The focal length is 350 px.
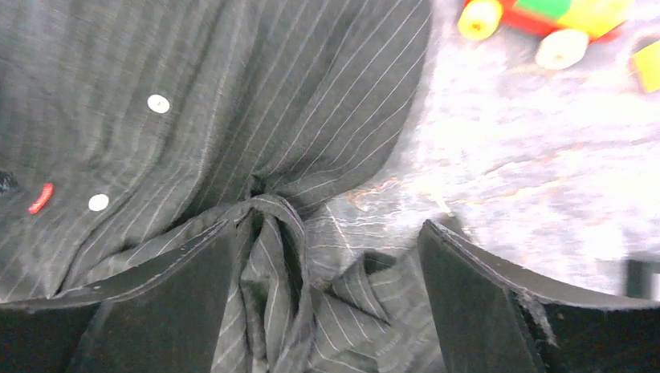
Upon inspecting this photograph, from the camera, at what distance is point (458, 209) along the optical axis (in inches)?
10.47

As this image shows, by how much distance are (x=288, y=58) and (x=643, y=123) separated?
27.2 centimetres

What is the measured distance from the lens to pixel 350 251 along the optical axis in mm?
269

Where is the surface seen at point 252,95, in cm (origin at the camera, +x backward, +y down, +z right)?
(-25.0, -6.6, -5.6)

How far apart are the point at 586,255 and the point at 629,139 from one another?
94 mm

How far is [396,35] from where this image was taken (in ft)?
0.789

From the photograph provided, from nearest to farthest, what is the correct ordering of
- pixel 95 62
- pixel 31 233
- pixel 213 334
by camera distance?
pixel 213 334 < pixel 95 62 < pixel 31 233

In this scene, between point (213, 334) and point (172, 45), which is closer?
point (213, 334)

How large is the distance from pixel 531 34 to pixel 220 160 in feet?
0.853

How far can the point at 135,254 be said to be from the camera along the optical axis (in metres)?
0.223

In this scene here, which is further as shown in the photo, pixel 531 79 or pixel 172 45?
pixel 531 79

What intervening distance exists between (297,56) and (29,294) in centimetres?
24.6

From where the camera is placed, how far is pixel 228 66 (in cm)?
23.7

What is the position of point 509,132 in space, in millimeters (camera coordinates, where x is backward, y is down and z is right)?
(-267, -42, 139)

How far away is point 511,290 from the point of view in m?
0.076

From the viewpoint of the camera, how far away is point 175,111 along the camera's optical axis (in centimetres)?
24.5

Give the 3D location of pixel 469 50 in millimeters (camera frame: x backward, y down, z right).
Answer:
(-273, -107, 110)

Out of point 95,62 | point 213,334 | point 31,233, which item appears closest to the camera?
point 213,334

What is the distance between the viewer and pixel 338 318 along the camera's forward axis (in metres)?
0.266

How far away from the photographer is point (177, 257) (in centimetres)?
10.1

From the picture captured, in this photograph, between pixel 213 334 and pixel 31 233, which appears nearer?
pixel 213 334

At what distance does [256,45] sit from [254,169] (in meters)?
0.089

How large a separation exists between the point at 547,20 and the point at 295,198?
0.219m
